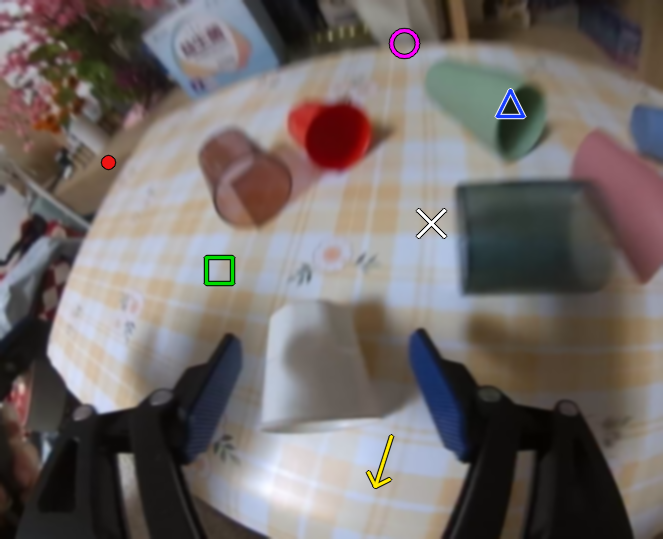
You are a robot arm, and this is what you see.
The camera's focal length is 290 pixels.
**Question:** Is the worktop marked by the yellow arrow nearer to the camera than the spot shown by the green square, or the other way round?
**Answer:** The worktop marked by the yellow arrow.

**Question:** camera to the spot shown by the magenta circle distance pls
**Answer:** 35.7 centimeters.

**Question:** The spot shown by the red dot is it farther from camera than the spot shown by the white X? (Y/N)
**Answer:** Y.

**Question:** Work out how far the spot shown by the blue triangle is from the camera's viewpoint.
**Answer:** 19.1 centimeters.

